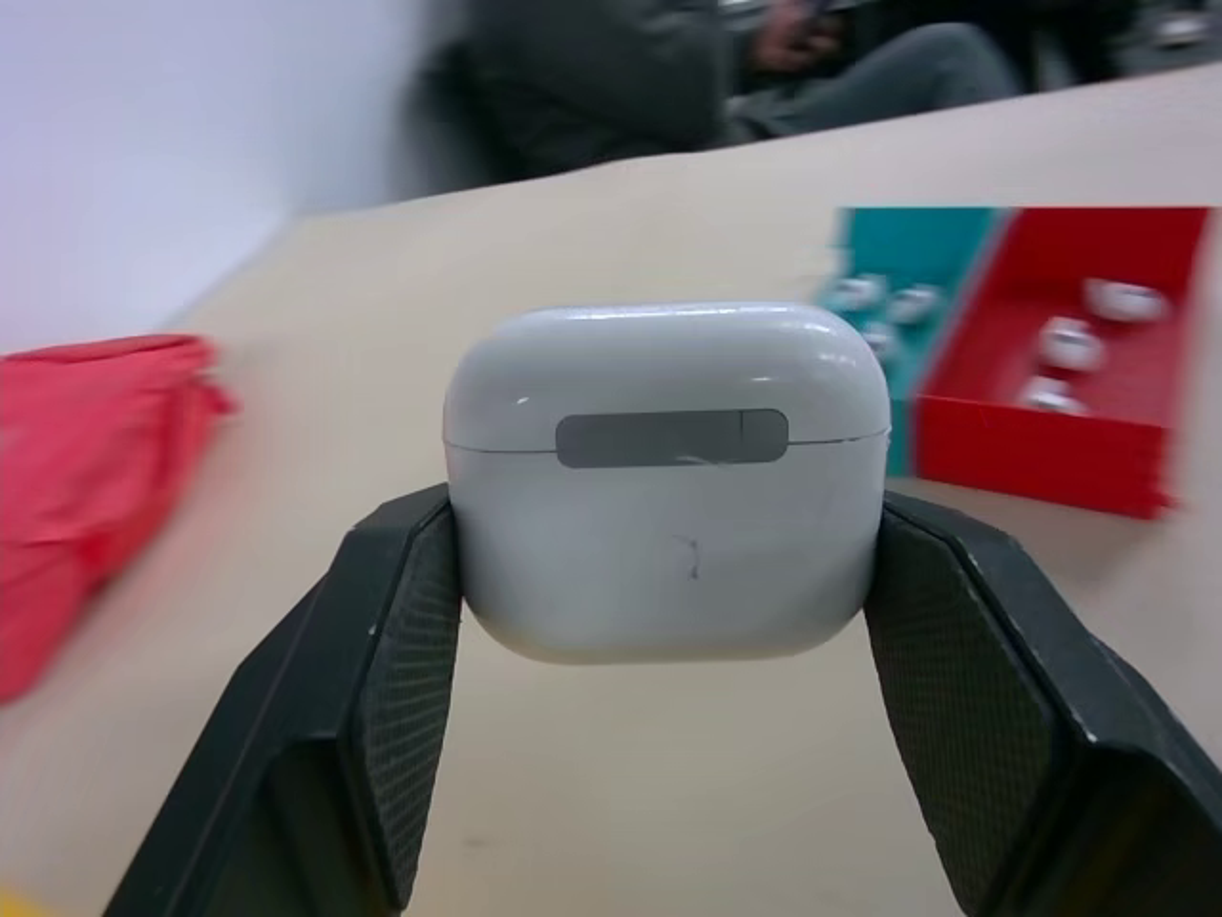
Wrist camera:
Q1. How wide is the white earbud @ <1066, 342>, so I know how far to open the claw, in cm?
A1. 2.3

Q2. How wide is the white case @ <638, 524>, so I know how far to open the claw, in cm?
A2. 5.0

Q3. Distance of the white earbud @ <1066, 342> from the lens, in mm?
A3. 289

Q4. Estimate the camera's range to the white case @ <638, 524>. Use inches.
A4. 3.5

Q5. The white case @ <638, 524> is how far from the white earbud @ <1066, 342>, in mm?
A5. 271

